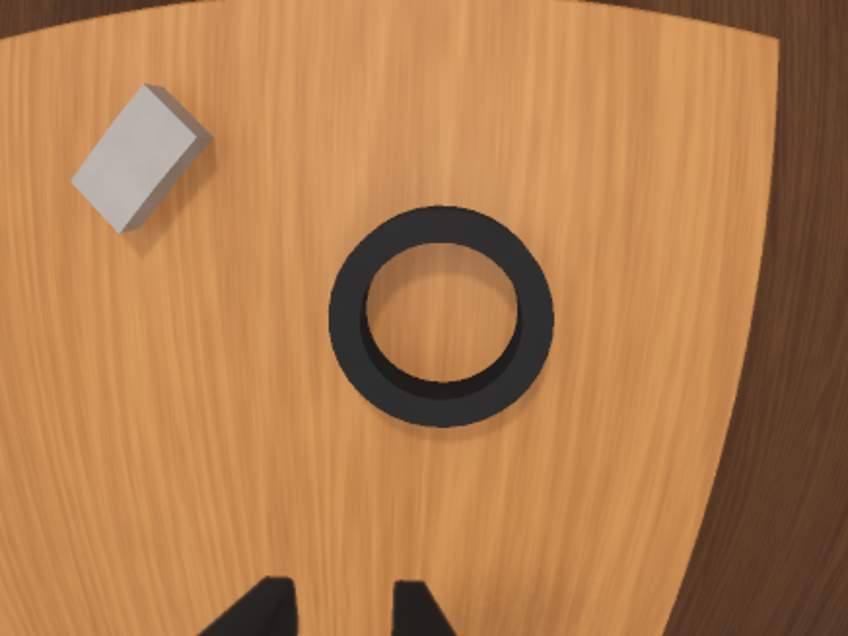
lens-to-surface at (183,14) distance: 0.258 metres
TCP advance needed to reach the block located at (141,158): 0.198 metres
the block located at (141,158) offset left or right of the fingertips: 0.119 metres left
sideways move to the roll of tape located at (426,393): 0.021 metres right
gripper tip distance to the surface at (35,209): 0.316 metres
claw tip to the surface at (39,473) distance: 0.361 metres
